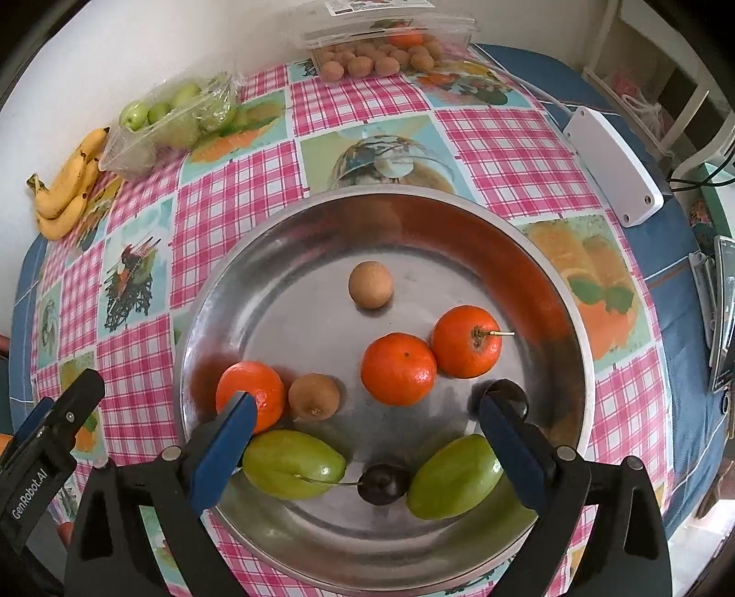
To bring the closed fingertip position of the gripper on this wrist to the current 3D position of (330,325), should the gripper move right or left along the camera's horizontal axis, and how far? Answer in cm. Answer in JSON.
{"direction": "left", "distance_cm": 2.2}

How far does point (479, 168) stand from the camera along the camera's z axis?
186mm

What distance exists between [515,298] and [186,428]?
0.208 m

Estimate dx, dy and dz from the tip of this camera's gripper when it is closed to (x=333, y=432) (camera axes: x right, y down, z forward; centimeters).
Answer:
(-2.0, 3.2, 2.5)

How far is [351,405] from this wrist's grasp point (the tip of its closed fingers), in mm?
33

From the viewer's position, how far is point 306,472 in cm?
12.0

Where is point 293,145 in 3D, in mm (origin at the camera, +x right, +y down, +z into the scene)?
(-62, -146, 204)

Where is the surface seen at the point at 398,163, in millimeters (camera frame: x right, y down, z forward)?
(24, -115, 191)

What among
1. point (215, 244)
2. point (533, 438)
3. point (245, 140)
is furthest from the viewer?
point (245, 140)

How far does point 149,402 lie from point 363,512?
181 millimetres

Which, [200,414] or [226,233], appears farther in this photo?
[226,233]

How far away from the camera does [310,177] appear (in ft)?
0.641

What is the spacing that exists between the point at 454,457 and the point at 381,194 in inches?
5.70

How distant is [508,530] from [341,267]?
0.188m

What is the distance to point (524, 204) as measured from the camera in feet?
0.576

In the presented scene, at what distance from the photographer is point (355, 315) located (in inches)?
6.64

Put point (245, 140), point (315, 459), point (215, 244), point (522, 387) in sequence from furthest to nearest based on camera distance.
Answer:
point (245, 140)
point (215, 244)
point (522, 387)
point (315, 459)

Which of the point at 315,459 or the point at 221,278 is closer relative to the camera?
the point at 315,459

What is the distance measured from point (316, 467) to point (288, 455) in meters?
0.015

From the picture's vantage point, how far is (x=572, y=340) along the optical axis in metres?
0.123

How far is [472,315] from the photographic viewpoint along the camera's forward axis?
13.1cm

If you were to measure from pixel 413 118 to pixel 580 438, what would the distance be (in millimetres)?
265

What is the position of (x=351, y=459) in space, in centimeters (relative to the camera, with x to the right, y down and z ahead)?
(-0.9, 8.4, 14.9)

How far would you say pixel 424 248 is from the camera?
16.7cm

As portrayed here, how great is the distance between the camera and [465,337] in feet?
0.419

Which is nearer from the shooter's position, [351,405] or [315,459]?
[315,459]

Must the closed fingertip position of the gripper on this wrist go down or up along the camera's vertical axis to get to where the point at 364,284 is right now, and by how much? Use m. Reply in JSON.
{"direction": "up", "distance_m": 0.053}
